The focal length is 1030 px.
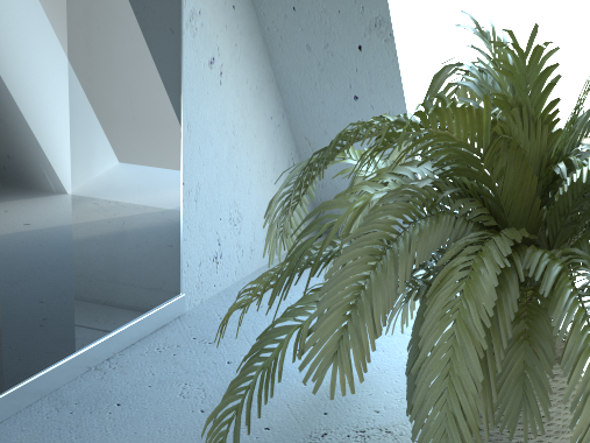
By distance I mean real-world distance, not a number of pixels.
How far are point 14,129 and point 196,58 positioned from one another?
0.74 m

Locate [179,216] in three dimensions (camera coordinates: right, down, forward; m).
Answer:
(-0.31, -0.01, 2.80)

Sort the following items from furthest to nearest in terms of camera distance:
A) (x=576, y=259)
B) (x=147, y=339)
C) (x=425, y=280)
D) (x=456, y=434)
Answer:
(x=147, y=339) > (x=425, y=280) > (x=576, y=259) > (x=456, y=434)

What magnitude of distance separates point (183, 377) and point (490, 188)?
0.97m

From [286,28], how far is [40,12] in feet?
3.39

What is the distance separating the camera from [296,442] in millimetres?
2146

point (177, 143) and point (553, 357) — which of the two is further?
point (177, 143)

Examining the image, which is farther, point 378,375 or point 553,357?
point 378,375

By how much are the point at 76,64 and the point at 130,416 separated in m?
0.77

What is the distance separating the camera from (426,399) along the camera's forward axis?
1590 mm

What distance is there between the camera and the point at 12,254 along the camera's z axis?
218cm

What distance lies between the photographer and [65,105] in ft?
7.47

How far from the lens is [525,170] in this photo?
70.7 inches

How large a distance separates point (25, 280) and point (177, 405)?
42cm

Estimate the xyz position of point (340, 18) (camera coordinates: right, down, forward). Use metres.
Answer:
(0.13, -0.57, 2.95)

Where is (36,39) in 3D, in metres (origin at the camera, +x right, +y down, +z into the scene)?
(-0.52, -0.37, 2.16)

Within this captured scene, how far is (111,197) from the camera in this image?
2483 mm

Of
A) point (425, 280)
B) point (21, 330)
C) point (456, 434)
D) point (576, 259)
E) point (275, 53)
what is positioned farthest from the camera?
point (275, 53)

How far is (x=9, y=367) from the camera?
7.27 ft

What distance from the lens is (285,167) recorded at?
11.2ft

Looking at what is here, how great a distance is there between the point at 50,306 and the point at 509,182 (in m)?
1.07

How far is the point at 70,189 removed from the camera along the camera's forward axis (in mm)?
2331

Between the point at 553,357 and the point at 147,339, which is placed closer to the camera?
the point at 553,357
